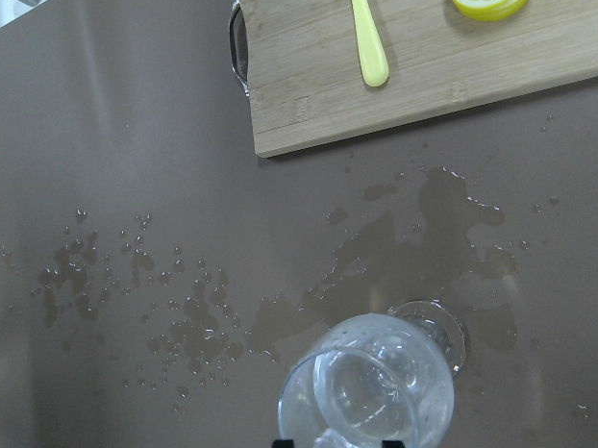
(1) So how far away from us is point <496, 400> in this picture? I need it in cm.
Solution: 33.7 cm
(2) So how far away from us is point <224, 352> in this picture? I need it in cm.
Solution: 43.8 cm
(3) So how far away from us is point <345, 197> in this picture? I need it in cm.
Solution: 39.9 cm
